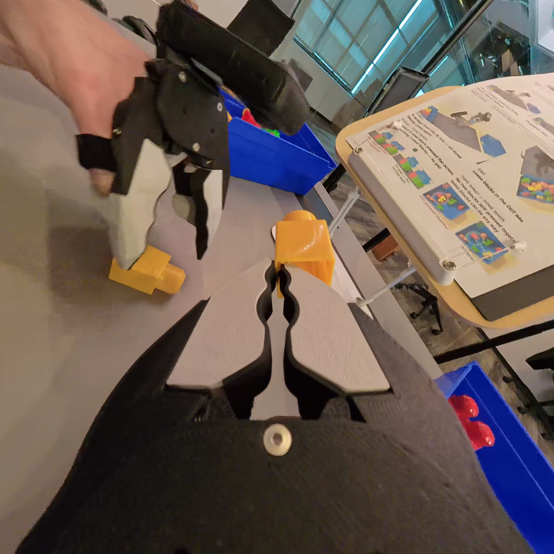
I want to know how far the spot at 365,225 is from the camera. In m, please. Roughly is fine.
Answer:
The depth is 3.26 metres.
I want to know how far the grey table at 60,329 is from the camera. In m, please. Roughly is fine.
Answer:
The depth is 0.17 metres.
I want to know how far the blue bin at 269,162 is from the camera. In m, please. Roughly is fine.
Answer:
The depth is 0.44 metres.
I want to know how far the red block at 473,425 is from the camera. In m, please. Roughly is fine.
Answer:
The depth is 0.30 metres.
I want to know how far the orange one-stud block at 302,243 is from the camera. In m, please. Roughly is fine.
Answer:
The depth is 0.13 metres.
